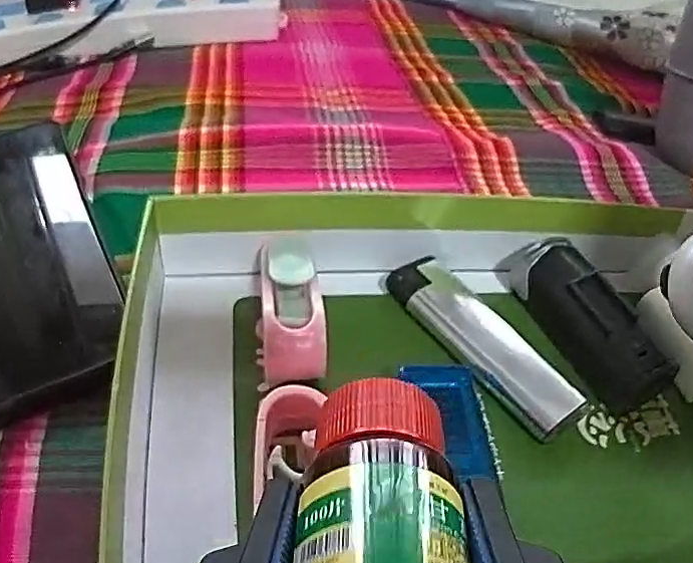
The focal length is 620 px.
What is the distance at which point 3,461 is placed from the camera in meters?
0.156

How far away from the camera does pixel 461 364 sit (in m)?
0.193

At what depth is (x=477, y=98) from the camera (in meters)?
0.348

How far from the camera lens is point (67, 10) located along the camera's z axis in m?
0.353

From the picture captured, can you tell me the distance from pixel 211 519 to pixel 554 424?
0.331ft

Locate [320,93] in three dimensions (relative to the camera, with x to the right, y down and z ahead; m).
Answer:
(-0.015, -0.103, 0.327)

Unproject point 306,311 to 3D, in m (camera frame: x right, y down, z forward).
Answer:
(-0.012, 0.009, 0.179)

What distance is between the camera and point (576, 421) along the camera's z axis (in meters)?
0.183

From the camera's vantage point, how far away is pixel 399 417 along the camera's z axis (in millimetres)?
112

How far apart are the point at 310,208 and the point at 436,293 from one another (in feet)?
0.164

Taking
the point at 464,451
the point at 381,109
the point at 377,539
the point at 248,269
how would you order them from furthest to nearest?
the point at 381,109 > the point at 248,269 > the point at 464,451 > the point at 377,539

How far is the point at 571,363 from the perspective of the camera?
19.9cm

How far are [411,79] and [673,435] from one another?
25.5 cm

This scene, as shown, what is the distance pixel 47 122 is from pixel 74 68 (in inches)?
3.64

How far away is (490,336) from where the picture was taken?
7.55 inches

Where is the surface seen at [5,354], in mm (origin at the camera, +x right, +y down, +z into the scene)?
(-108, 21, 174)

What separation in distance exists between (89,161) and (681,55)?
0.298 metres

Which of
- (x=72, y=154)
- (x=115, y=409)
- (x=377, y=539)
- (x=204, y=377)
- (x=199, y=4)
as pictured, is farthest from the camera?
(x=199, y=4)

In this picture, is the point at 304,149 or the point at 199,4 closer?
the point at 304,149

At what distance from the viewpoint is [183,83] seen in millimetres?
326

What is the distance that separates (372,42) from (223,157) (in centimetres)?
17.9

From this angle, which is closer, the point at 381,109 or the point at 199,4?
the point at 381,109

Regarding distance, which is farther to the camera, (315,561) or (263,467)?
(263,467)
